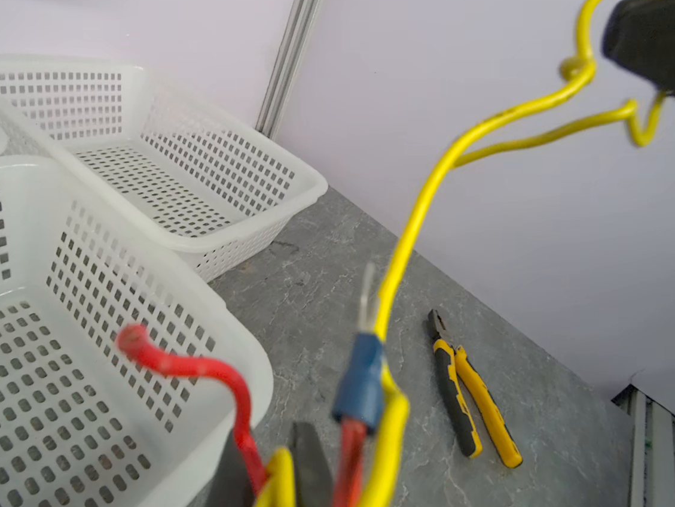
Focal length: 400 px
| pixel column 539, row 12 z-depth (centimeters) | 59 |
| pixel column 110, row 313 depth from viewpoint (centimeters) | 28 |
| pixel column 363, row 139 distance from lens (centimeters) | 76 |
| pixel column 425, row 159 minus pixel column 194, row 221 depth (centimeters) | 24 |
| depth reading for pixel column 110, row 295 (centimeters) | 28 |
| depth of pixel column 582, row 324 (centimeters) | 66 |
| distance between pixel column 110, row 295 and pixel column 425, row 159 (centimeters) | 56 |
